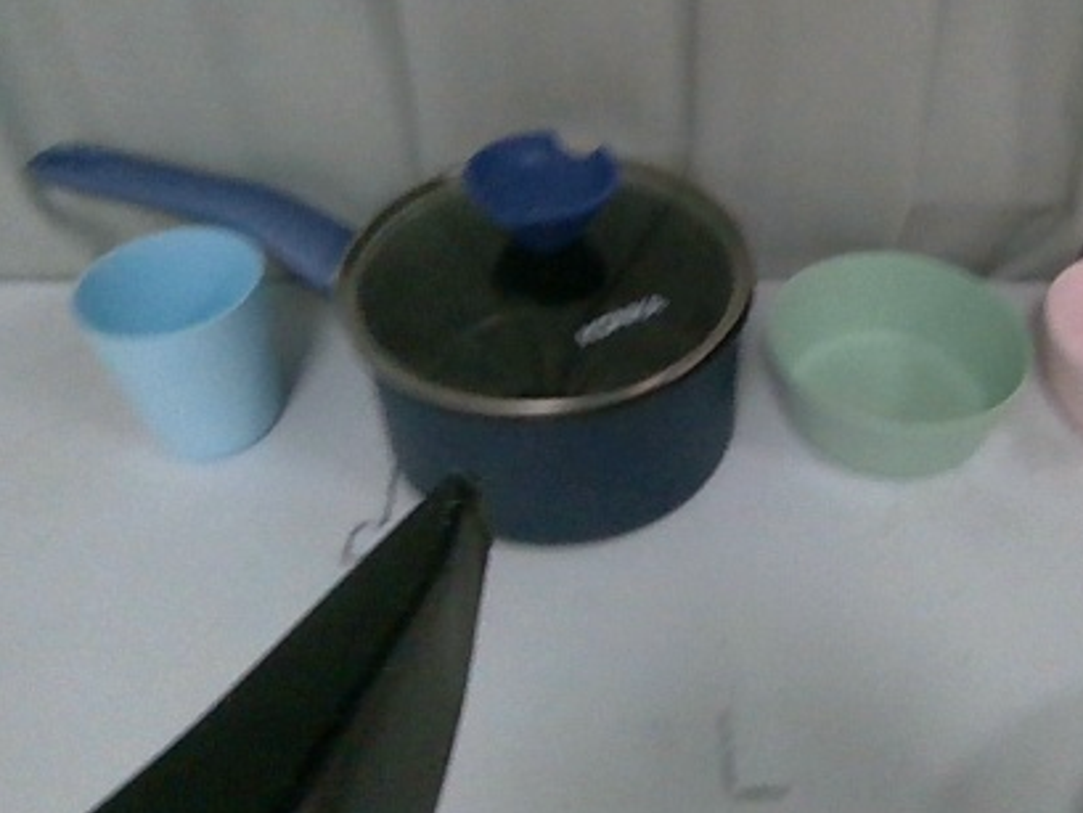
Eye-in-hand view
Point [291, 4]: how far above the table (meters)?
0.181 m

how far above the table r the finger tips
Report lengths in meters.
0.291 m

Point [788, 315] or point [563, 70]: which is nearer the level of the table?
point [788, 315]

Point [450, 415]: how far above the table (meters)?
0.090 m

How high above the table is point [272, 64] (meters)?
0.151 m

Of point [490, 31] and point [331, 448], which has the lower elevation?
point [331, 448]

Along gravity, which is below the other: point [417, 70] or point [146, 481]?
point [146, 481]

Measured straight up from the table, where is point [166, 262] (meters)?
0.073 m

